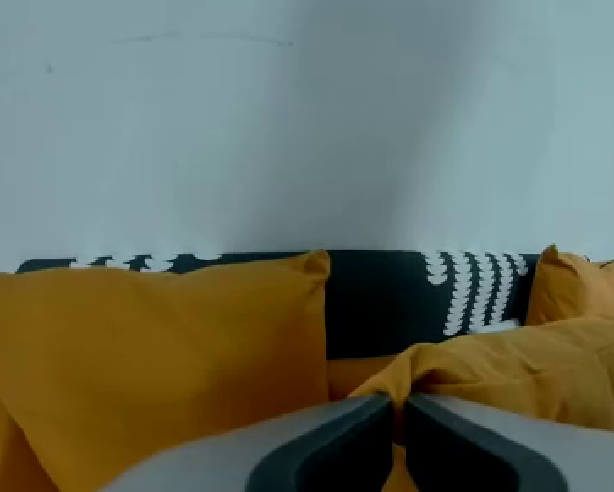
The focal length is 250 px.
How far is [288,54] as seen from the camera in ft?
0.934

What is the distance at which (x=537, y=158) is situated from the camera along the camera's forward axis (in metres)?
0.371

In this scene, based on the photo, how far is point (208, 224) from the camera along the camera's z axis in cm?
38.3

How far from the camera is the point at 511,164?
379mm

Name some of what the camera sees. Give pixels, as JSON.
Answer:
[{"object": "cushion", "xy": [548, 357]}]

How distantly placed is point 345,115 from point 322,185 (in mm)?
103

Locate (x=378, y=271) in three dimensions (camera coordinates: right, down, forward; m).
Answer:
(0.116, 0.042, 0.412)

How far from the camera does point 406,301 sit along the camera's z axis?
41.9 centimetres

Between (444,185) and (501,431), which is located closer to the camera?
(501,431)

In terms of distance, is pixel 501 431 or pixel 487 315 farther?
pixel 487 315

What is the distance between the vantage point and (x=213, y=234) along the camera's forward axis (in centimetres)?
39.1

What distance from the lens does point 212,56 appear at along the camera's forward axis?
0.908 ft

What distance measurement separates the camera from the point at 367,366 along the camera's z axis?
0.390m

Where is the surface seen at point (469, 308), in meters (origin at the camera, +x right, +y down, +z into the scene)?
(0.334, 0.132, 0.449)

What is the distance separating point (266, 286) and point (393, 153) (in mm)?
267

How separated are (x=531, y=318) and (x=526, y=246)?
20.1cm

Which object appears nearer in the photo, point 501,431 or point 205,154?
point 501,431

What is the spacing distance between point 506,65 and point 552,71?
124 millimetres
